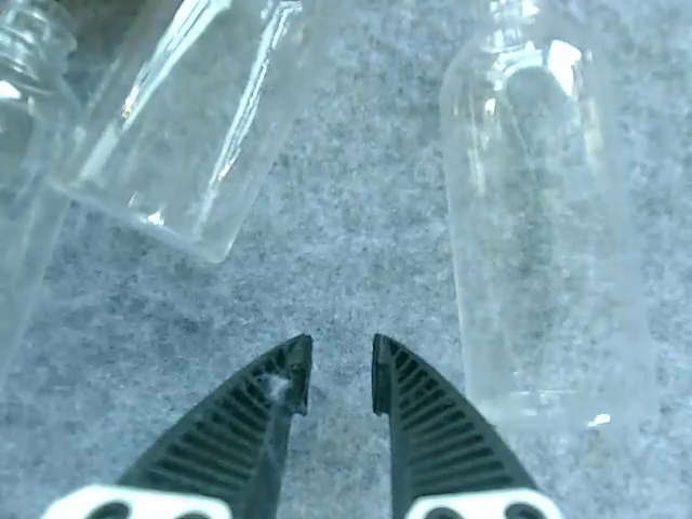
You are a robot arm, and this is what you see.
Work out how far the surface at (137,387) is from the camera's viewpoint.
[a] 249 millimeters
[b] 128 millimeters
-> [b]
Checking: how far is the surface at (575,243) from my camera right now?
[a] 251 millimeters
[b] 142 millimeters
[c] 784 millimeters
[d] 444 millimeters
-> [b]
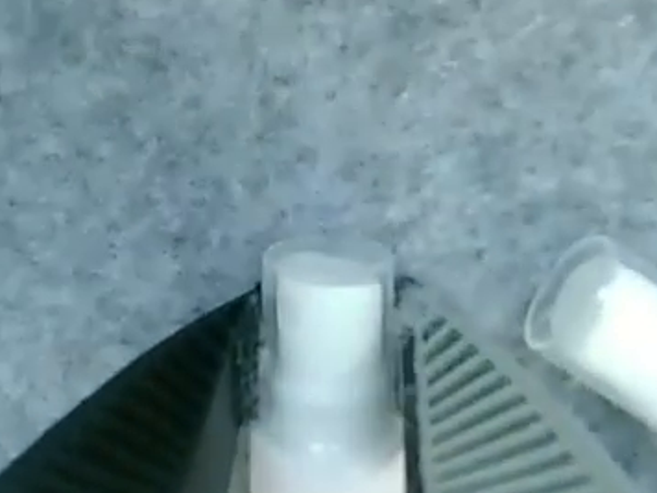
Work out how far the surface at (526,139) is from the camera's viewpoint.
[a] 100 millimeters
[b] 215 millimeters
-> [a]
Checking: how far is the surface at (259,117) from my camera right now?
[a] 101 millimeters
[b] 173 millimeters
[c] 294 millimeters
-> [a]
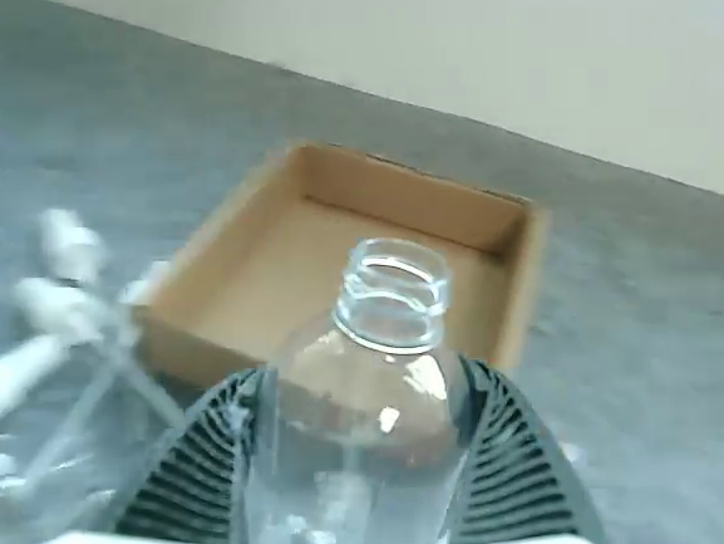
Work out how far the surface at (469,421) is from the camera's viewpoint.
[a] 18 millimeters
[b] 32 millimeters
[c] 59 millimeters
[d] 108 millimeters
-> [d]
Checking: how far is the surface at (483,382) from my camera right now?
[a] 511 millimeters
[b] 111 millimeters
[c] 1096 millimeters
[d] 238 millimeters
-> [b]
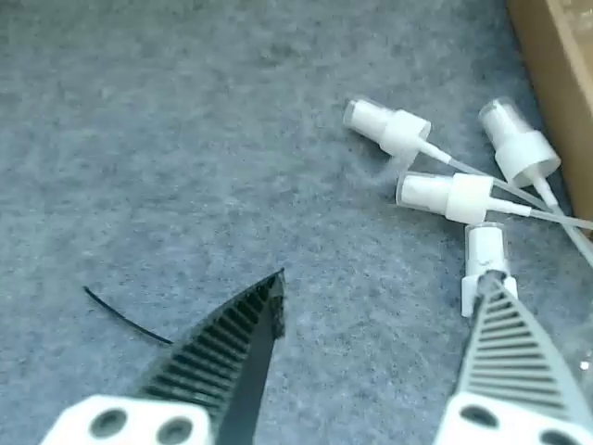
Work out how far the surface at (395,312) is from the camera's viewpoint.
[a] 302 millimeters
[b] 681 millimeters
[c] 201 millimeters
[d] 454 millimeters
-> [c]
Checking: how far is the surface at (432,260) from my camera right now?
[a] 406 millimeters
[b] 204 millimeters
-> [b]
